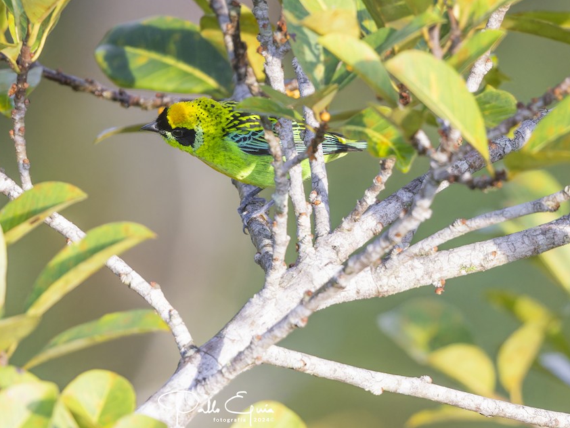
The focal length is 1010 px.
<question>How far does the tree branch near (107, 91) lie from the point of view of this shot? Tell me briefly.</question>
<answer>Estimated at 51.7 cm.</answer>
